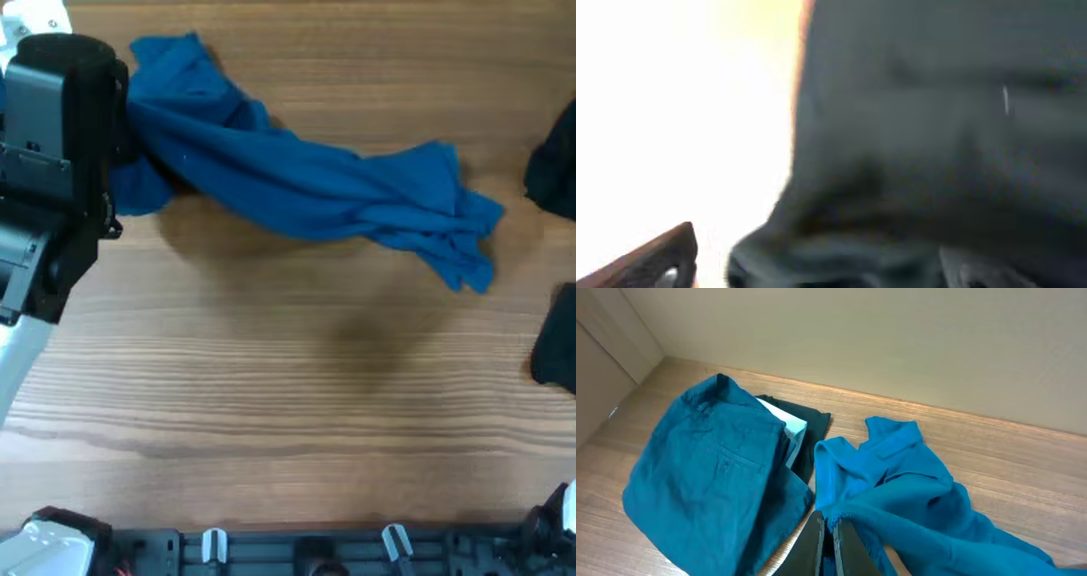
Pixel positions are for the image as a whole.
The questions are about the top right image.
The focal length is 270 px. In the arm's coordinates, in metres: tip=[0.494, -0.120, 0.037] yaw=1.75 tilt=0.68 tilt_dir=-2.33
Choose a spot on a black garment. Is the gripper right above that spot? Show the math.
Black garment: at (937, 111)
Going straight down, the gripper lands at: (871, 211)
Error right in the picture ≈ 0.035 m
Error up in the picture ≈ 0.052 m
Picture right, in the arm's axes = (cos(yaw), sin(yaw)) = (cos(1.75), sin(1.75)) = (-0.178, 0.984)
Picture up, in the arm's axes = (-sin(yaw), cos(yaw)) = (-0.984, -0.178)
Move = error right * picture right + error up * picture up = 0.035 * (-0.178, 0.984) + 0.052 * (-0.984, -0.178) = (-0.057, 0.025) m
New position = tip + move = (0.494, -0.120) + (-0.057, 0.025) = (0.437, -0.095) m
Length of the move = sqrt((-0.057)^2 + 0.025^2) = 0.062 m
Lined up (within 0.02 m)? 0.062 >= 0.02, so no
